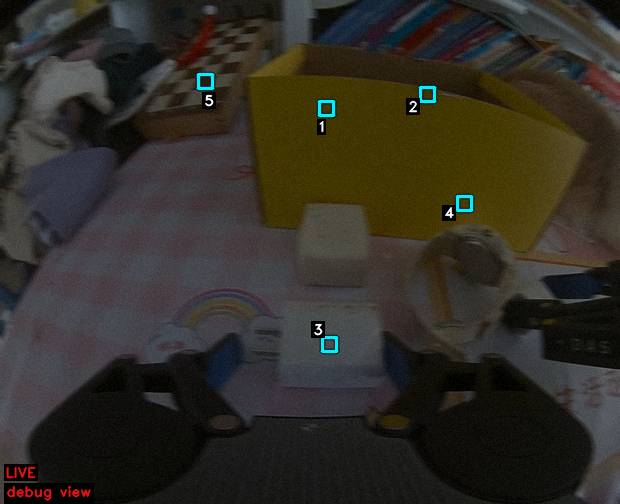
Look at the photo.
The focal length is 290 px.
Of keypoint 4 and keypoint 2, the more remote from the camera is keypoint 4.
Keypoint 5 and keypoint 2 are 34 cm apart.
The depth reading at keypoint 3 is 13 cm.
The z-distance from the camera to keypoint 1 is 15 cm.
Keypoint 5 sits 33 cm from the camera.
